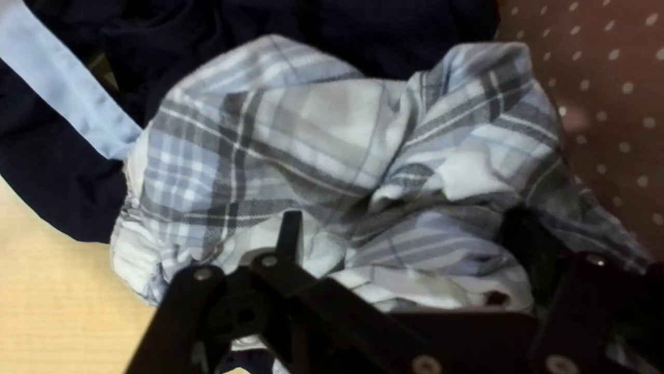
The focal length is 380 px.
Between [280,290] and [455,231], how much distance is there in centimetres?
7.3

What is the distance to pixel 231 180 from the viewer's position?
165 mm

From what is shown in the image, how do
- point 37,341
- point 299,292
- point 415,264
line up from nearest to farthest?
point 299,292 → point 415,264 → point 37,341

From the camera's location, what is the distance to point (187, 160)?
0.542 feet

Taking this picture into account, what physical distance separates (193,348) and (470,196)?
0.11 m

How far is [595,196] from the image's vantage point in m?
0.18

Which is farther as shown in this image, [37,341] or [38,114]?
[37,341]

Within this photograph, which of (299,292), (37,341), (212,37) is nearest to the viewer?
(299,292)

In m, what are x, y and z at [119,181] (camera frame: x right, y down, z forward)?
(-0.128, -0.004, 0.227)

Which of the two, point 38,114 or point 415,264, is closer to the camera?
point 415,264

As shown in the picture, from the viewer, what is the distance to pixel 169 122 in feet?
0.54

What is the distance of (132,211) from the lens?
23.0 cm

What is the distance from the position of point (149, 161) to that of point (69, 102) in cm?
8.1

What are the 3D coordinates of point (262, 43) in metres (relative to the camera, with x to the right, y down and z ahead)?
(-0.030, -0.061, 0.159)

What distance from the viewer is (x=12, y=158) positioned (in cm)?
21.7

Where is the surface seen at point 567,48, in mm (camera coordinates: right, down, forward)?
(114, -69, 187)

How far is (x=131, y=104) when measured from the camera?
0.705 ft

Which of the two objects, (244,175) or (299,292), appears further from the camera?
(244,175)

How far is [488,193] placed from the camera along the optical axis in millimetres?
143

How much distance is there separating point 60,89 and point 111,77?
2.7cm

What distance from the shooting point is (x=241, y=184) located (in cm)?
16.6

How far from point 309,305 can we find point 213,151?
9.5 cm

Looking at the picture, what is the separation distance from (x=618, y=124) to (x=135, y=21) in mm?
237
